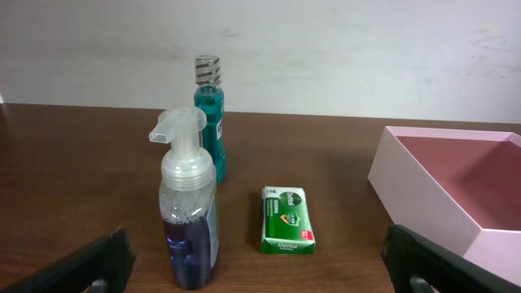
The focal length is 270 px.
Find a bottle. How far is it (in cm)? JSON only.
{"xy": [189, 184], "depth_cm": 19.8}
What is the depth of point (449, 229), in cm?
24.7
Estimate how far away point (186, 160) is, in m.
0.197
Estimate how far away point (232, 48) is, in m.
0.565
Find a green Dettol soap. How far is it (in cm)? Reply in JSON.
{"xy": [288, 237], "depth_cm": 27.9}
